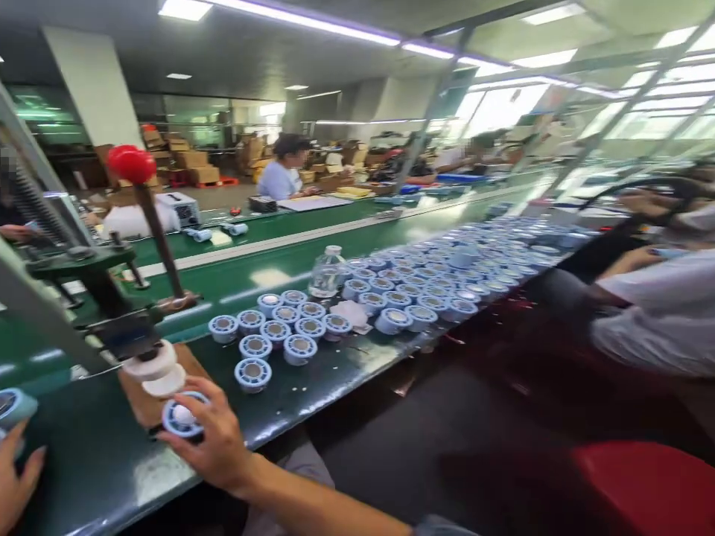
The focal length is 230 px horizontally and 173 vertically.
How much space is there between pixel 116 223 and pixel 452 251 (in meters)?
1.295

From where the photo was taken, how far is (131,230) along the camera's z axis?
0.721m

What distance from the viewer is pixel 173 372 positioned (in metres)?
0.290

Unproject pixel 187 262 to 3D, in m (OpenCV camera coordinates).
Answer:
(-0.563, -0.026, 0.680)

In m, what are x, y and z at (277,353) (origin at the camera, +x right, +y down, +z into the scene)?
(-0.144, 0.225, 0.444)

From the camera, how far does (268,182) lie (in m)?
1.596

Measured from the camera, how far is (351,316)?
1.932 feet

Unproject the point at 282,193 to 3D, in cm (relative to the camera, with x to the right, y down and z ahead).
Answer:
(-46.5, -67.0, 154.8)

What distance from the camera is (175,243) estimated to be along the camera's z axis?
2.704ft

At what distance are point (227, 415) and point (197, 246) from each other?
91.2 centimetres

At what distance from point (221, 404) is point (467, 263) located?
2.872 feet

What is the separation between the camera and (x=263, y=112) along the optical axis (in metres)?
6.489

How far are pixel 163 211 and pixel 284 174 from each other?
1.039 metres

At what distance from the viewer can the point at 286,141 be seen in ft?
4.363

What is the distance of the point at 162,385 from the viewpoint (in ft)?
0.891

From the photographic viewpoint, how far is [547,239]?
136.5 centimetres
